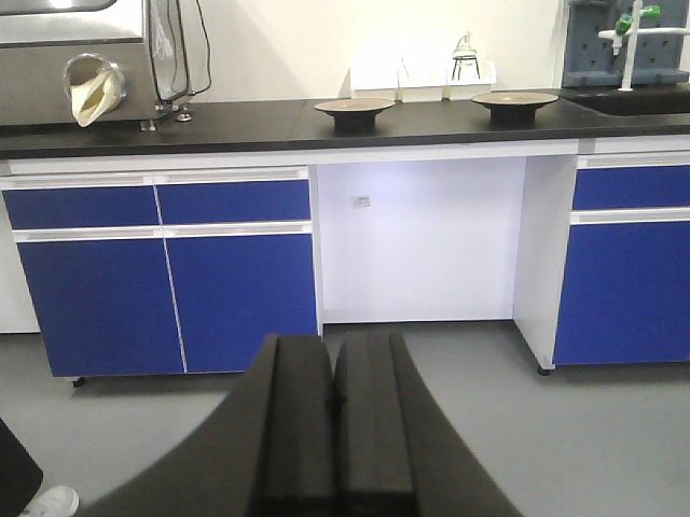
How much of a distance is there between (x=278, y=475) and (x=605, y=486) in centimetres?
142.2

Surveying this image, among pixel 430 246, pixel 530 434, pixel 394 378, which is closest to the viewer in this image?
pixel 394 378

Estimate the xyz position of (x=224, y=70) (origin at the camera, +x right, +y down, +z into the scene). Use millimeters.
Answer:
(-392, -602, 1952)

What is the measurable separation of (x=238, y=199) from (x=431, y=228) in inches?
27.50

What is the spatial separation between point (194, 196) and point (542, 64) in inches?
52.68

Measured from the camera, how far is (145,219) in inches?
54.88

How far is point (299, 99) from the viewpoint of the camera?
1.982m

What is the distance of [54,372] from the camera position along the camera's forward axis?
5.167 feet

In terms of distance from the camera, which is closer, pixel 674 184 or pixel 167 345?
pixel 674 184

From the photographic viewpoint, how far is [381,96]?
69.39 inches

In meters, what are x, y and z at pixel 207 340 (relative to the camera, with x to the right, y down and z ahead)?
(-0.356, 0.302, 1.526)

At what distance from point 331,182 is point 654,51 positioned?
123.3 cm

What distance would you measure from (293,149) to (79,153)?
0.523 m

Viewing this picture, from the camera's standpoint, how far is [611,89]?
1805 millimetres

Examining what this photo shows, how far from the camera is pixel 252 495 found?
0.213 ft

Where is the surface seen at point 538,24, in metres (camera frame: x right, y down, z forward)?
(0.718, -0.737, 1.872)

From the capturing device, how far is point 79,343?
1535 millimetres

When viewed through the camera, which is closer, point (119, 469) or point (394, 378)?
point (394, 378)

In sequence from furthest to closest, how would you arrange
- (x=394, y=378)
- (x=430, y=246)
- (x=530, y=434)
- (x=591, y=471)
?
(x=430, y=246) > (x=530, y=434) > (x=591, y=471) > (x=394, y=378)

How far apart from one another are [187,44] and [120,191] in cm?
78.7

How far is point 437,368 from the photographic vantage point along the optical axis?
1660 millimetres

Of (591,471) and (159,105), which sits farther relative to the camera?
(159,105)

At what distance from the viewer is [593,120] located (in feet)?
4.443
